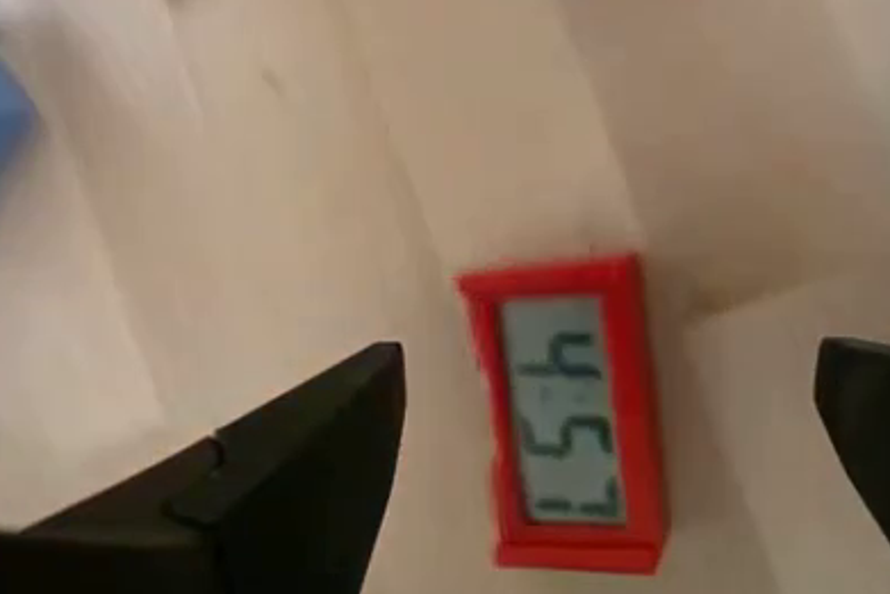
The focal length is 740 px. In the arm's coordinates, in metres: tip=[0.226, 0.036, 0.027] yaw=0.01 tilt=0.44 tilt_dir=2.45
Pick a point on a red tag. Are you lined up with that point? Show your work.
Red tag: at (565, 410)
Spot straight below the gripper: (675, 327)
Offset right in the image ~ -0.022 m
Offset up in the image ~ -0.019 m
Image right, in the arm's axes = (cos(yaw), sin(yaw)) = (cos(0.01), sin(0.01)) = (1.000, 0.010)
Image up, in the arm's axes = (-sin(yaw), cos(yaw)) = (-0.010, 1.000)
Move = offset right * image right + offset up * image up = -0.022 * (1.000, 0.010) + (-0.019) * (-0.010, 1.000) = (-0.022, -0.019) m
Target = tip + move = (0.226, 0.036) + (-0.022, -0.019) = (0.204, 0.017) m
Distance to move = sqrt((-0.022)**2 + (-0.019)**2) = 0.029 m
Lined up (within 0.02 m)? 0.029 >= 0.02, so no
